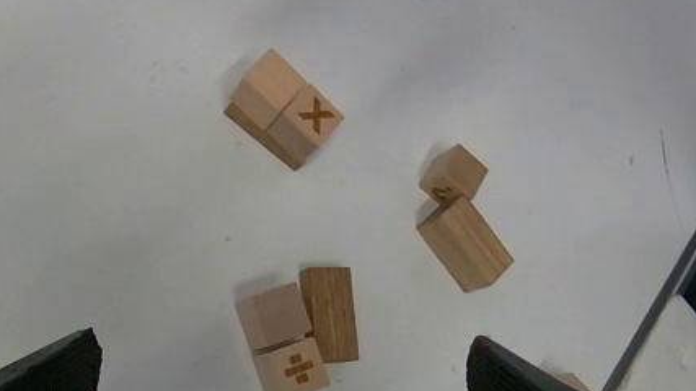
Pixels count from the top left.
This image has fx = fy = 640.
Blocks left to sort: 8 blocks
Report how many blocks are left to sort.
There are 8 blocks left to sort.
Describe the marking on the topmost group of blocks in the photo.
There is a dark brown X-shaped mark on one of the blocks.
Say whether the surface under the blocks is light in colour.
Yes, it is light.
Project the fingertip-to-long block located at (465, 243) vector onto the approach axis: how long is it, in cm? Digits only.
20.8
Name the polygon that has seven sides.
Heptagon
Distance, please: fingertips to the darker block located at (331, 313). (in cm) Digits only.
24.8
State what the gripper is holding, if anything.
Nothing
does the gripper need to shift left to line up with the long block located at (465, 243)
no
